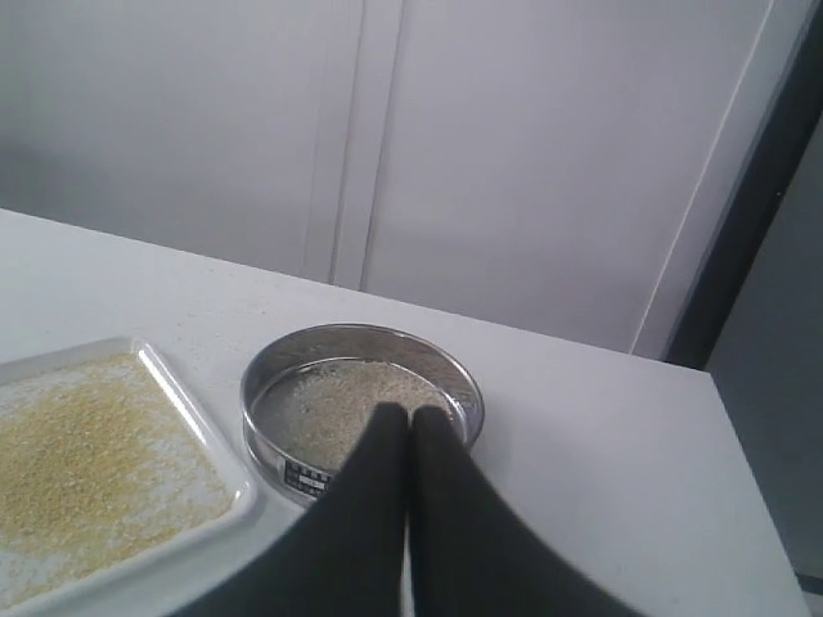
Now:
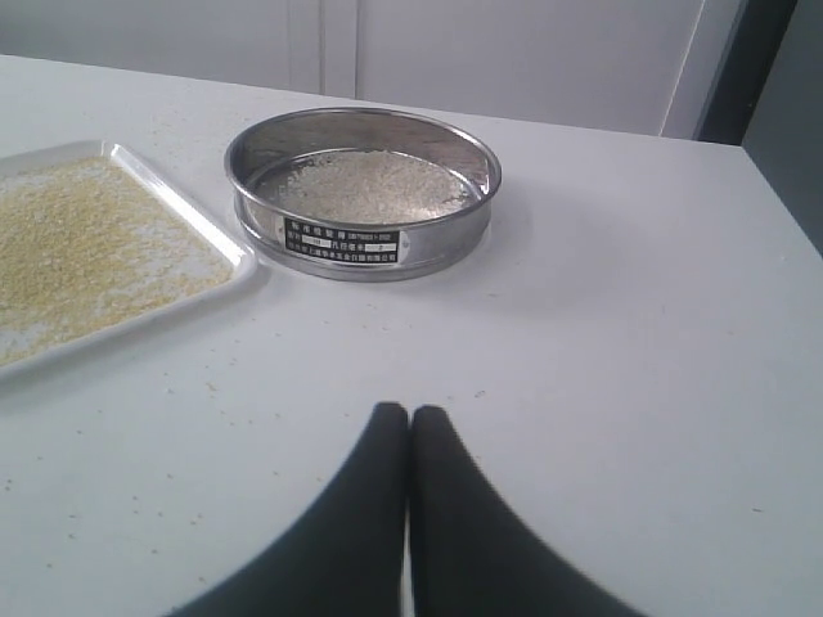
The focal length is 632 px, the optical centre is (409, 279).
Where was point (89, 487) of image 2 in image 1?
out of view
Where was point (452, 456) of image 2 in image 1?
on the gripper
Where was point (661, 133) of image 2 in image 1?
[645, 318]
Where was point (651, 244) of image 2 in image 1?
[617, 488]
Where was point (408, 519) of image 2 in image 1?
on the gripper
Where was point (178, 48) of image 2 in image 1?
[207, 204]
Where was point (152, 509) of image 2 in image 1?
out of view
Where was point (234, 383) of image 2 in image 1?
out of view
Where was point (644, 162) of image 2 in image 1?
[619, 385]
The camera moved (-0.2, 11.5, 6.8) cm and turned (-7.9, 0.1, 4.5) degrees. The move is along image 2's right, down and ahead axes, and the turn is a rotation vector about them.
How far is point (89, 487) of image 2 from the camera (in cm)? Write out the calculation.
Same point in image 1: out of view, so can't triangulate
Depth by eye: about 30.0 cm
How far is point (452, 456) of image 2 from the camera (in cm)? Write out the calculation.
Same point in image 1: it moves with the camera, so can't triangulate
Depth by eye: about 9.4 cm
